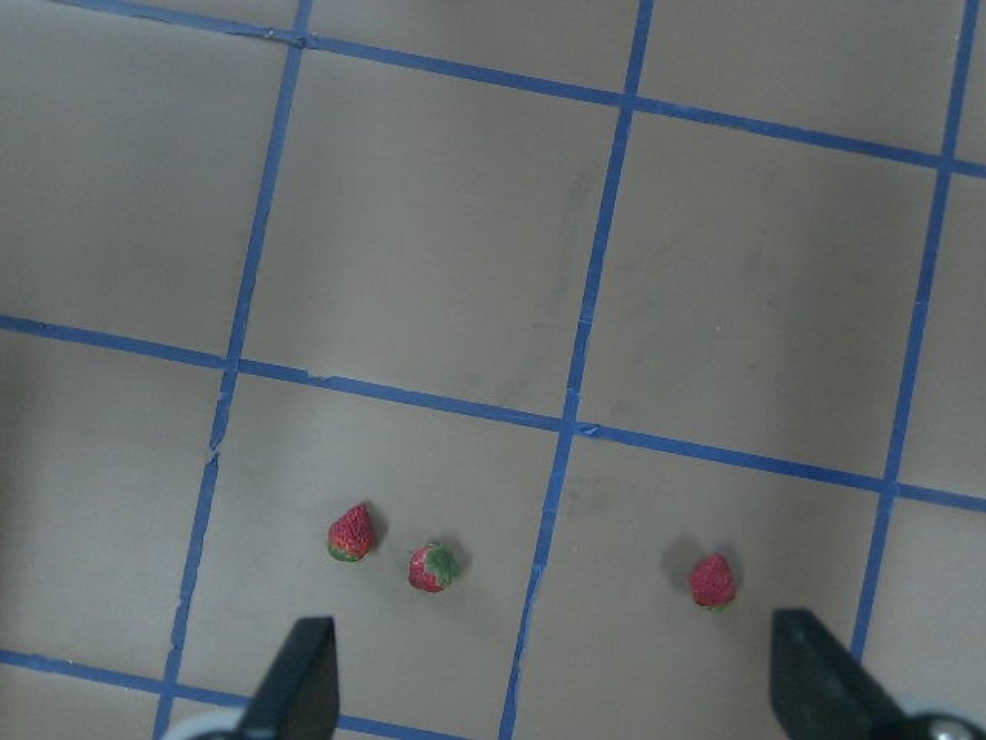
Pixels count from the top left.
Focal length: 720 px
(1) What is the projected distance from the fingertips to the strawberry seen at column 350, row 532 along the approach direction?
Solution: 326 millimeters
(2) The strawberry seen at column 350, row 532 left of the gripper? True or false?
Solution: true
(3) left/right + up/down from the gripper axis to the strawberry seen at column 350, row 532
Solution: left: 116 millimeters; down: 87 millimeters
